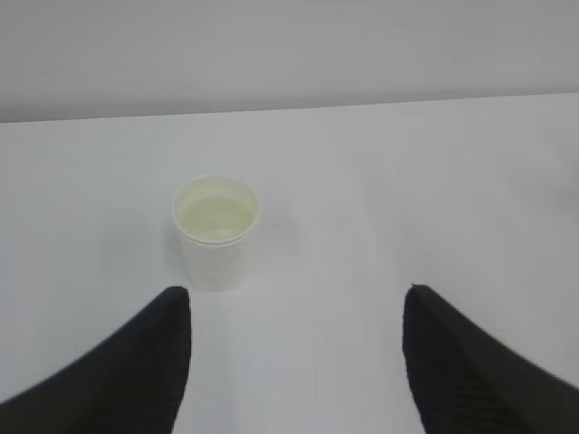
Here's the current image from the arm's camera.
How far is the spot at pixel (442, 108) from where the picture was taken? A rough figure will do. 64 cm
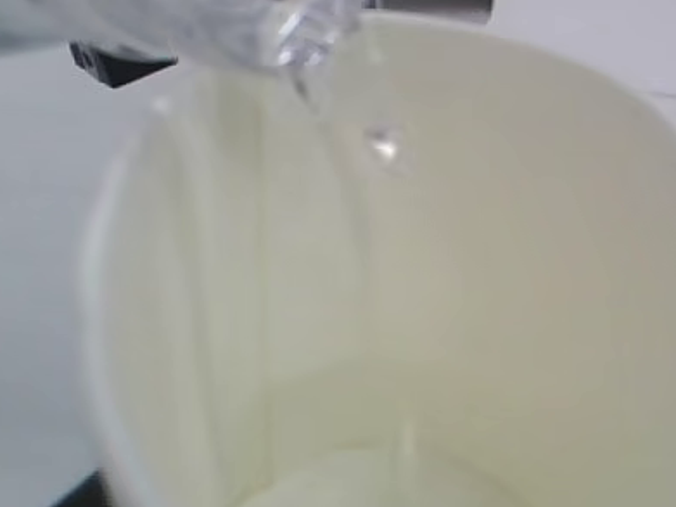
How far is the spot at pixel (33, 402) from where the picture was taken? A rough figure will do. 24 cm
